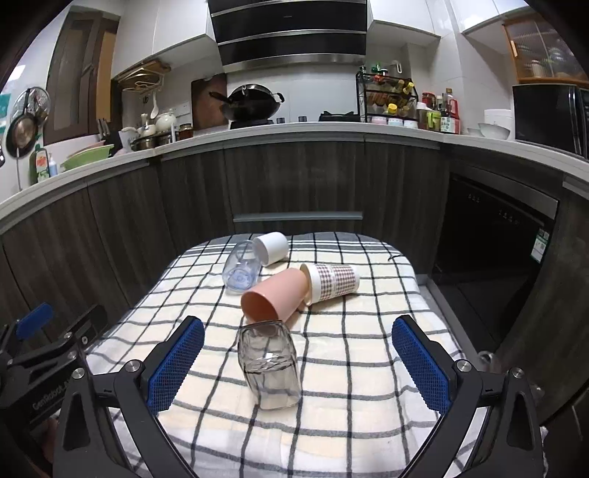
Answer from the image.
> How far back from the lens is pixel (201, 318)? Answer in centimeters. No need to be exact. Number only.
36
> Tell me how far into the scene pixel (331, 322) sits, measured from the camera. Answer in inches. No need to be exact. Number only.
14
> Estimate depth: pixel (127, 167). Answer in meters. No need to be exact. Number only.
0.70
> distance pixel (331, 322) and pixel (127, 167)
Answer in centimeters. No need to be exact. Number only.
97
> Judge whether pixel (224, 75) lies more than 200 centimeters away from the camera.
no
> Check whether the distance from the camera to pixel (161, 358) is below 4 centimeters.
no
